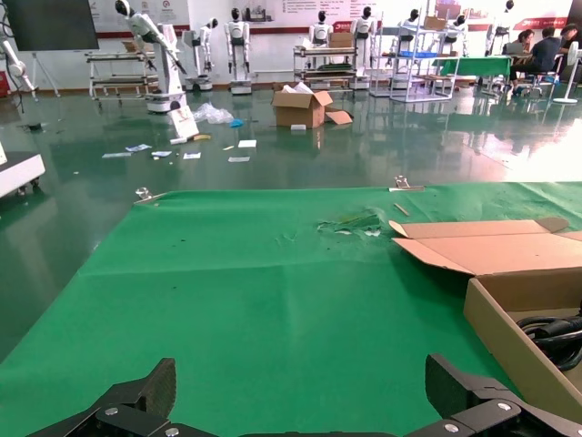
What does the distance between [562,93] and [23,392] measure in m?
6.59

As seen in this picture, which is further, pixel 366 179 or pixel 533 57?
pixel 533 57

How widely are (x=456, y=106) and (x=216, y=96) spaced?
3.55m

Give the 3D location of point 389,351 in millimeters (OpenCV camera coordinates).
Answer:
(106, 142, 374)

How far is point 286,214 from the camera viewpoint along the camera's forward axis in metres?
0.68

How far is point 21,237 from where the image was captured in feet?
6.73

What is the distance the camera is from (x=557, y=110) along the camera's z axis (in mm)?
4496

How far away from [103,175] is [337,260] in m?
2.93

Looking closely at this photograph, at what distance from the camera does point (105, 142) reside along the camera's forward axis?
374.8 centimetres

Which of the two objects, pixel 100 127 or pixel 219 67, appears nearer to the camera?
pixel 100 127

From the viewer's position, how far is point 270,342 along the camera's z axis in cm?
39.1

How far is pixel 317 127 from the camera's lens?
4.06m

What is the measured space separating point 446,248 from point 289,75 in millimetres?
5524

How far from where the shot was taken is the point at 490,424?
0.326 ft

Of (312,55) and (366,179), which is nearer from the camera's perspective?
(366,179)

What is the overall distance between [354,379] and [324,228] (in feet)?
1.03

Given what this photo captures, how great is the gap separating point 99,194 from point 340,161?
195.4 centimetres

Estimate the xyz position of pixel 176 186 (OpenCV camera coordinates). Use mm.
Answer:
(-880, -241, 2813)

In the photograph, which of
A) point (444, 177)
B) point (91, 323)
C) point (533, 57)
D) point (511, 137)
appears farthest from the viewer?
point (533, 57)

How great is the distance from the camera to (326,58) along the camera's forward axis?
5.19 metres

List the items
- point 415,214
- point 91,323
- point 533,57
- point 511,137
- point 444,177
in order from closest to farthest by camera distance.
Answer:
point 91,323 < point 415,214 < point 444,177 < point 511,137 < point 533,57

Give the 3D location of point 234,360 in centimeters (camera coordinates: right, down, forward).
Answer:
(-5.7, 15.0, 37.2)

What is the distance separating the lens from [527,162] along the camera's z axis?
3.03 metres
